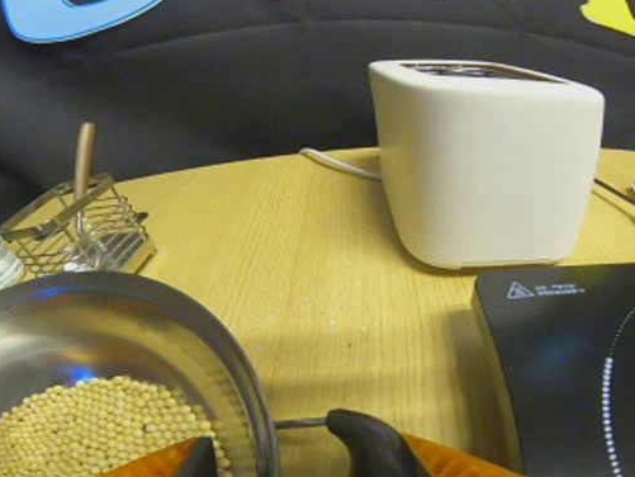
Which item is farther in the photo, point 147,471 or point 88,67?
point 88,67

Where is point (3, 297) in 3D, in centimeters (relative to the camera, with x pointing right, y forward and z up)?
(-20.7, 18.5, -3.0)

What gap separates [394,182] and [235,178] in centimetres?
27.2

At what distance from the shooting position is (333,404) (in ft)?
0.604

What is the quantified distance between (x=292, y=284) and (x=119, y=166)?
61.3 cm

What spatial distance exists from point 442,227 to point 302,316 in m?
0.115

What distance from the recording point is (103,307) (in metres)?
0.187

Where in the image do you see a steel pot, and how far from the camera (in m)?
(50, 362), 0.191 m

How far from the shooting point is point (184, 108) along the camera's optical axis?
62.1 centimetres

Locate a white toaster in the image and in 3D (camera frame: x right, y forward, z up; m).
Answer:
[487,165], at (0.100, 0.206, 0.054)

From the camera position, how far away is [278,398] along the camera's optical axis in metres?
0.192

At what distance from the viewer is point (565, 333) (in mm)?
147

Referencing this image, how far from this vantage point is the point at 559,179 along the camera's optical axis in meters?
0.204

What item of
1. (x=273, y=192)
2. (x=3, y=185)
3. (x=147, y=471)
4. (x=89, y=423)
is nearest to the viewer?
(x=147, y=471)

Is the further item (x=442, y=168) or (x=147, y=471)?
(x=442, y=168)

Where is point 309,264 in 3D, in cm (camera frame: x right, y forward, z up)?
(-0.6, 29.9, -2.3)

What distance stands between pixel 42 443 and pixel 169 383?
101 mm

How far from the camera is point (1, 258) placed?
1.178 ft

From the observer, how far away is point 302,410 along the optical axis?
0.183 metres
